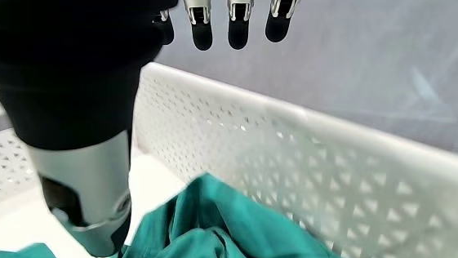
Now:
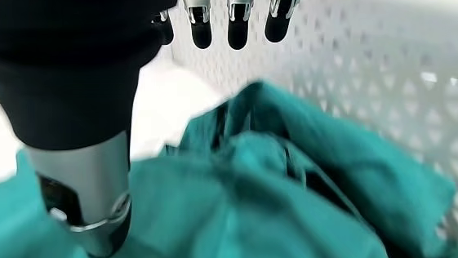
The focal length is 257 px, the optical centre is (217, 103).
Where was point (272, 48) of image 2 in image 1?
[223, 139]
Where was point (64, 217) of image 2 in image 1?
on the gripper
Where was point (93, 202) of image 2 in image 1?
on the gripper
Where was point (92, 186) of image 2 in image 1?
on the gripper
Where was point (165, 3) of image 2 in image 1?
on the gripper
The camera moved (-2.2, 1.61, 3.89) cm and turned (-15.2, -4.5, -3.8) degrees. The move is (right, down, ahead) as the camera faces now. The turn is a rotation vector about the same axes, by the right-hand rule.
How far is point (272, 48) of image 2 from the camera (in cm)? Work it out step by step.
Same point in image 1: (223, 139)
Lens distortion: small
Without the rotation = (223, 139) rotated by (15.2, 4.5, 3.8) degrees = (243, 71)
Shift in x = 243 - 272 = -29 px
Pixels from centre = 243 - 217 = 26 px
Depth = (focal length · move right - pixels from centre · move ahead) / shift = (257 · (-2.2) - 26 · 3.89) / (-29) = (-565.4 - 101.14) / (-29) = -666.54 / (-29) = 23.0 cm
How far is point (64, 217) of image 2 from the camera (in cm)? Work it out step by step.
Same point in image 1: it moves with the camera, so can't triangulate
Depth ≈ 6.9 cm
